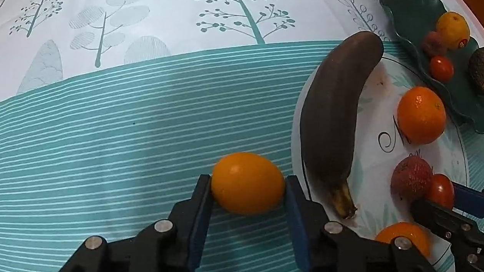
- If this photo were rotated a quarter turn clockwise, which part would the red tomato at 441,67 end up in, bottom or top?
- bottom
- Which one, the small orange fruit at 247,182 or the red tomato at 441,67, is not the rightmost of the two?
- the small orange fruit
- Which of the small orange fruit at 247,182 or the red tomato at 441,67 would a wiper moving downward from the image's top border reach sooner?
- the red tomato
